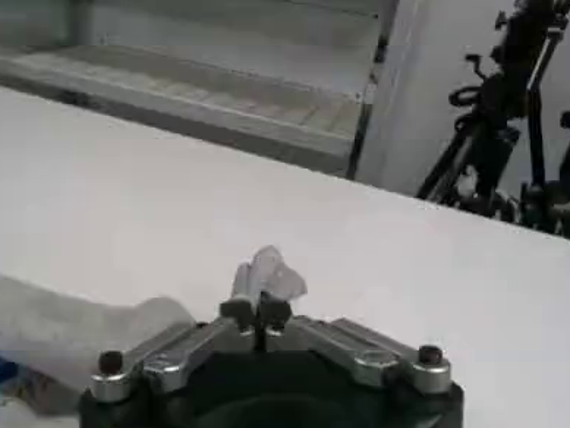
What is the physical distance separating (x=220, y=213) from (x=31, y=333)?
216 millimetres

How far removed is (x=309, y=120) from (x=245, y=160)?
1.645 feet

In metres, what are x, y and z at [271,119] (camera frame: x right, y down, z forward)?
(-0.030, -0.197, 1.013)

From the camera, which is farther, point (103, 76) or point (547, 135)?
point (547, 135)

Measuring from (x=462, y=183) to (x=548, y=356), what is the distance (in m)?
0.69

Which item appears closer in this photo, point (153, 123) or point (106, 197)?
point (106, 197)

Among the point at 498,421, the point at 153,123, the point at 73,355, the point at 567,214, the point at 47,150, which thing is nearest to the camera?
the point at 73,355

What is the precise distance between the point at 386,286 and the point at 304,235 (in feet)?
0.29

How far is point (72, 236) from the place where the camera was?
372 mm

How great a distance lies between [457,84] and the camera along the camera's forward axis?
4.281 ft

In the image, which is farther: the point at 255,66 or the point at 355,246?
the point at 255,66

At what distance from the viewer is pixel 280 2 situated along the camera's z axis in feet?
4.09

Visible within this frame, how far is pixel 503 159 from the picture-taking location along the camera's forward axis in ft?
2.97

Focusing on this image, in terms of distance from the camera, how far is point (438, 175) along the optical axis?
122.7 centimetres

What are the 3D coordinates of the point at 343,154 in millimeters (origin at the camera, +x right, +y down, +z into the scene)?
(112, -116, 958)

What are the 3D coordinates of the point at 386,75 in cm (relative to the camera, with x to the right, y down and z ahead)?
(24.6, -34.1, 121.4)

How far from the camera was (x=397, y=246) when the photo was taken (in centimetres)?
45.3

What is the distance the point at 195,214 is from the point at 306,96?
2.827 feet

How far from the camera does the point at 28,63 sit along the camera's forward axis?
113.1 centimetres

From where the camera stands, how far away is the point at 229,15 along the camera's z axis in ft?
4.25

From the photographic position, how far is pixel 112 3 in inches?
54.35

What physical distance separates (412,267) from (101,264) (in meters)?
0.26

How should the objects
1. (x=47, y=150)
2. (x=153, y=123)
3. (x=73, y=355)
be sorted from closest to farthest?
(x=73, y=355)
(x=47, y=150)
(x=153, y=123)
